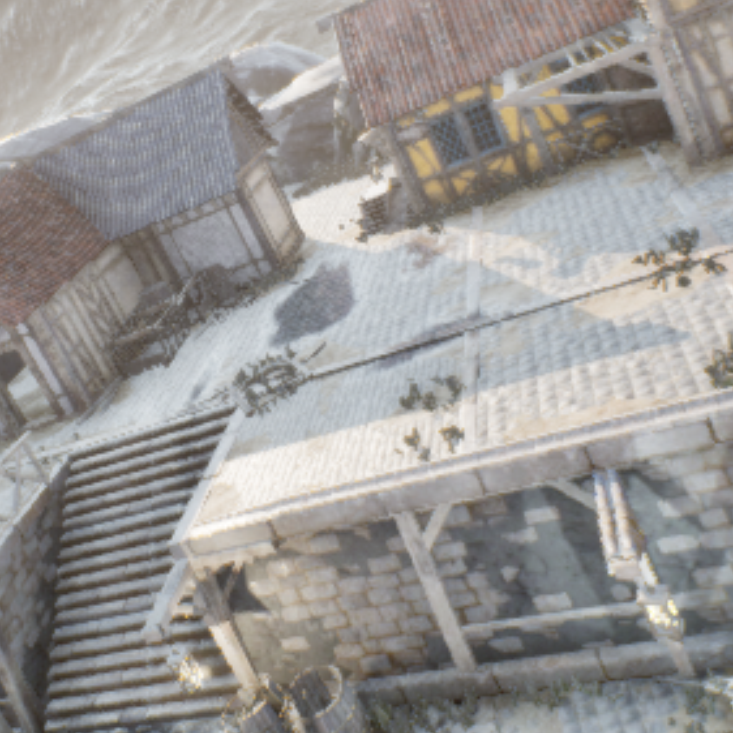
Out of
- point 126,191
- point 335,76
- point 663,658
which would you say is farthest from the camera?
point 335,76

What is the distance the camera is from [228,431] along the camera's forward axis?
1618cm

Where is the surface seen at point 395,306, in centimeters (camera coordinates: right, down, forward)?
(52, -137, 1820)

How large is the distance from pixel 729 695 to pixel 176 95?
738 inches

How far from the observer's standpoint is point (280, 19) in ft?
219

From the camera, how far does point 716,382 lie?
11539mm

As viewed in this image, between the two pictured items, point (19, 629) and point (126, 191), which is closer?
point (19, 629)

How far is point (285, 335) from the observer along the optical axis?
19.4 meters

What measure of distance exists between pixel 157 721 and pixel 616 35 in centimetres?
1650

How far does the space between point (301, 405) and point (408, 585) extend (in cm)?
411

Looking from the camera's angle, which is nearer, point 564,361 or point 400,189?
point 564,361

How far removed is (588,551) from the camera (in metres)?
12.4

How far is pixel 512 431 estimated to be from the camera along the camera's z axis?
12.5 m

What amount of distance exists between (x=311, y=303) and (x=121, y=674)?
9.08 metres

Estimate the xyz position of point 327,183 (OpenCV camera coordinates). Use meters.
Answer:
(-1.54, -6.99, 31.16)

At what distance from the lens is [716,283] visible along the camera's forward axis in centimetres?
1382

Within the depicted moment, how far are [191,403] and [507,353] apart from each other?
7149 mm

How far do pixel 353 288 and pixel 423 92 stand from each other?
533 cm

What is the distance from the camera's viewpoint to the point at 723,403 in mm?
11270

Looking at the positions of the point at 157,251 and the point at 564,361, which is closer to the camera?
the point at 564,361

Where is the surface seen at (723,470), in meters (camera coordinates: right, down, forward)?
(4.29, 1.16, 11.62)

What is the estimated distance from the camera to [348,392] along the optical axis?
1564 cm

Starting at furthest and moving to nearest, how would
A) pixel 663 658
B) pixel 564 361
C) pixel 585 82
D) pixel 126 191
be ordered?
1. pixel 126 191
2. pixel 585 82
3. pixel 564 361
4. pixel 663 658
